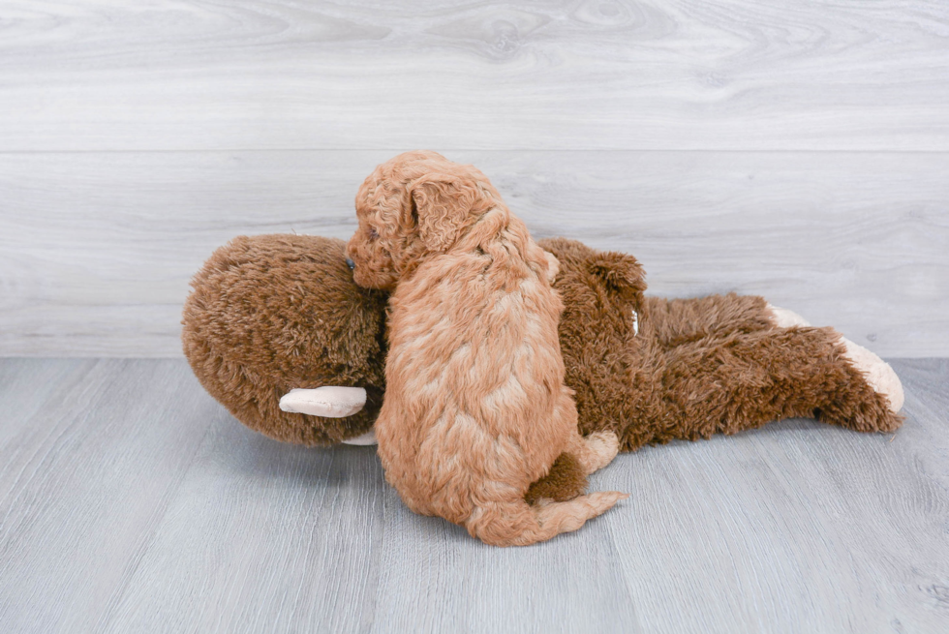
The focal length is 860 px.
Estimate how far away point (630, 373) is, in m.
0.614
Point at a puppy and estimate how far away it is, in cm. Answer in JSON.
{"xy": [469, 352], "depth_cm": 50.4}
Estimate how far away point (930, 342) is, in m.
0.753
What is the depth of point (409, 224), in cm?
51.9
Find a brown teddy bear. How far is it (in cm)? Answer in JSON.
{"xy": [608, 347], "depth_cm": 61.6}
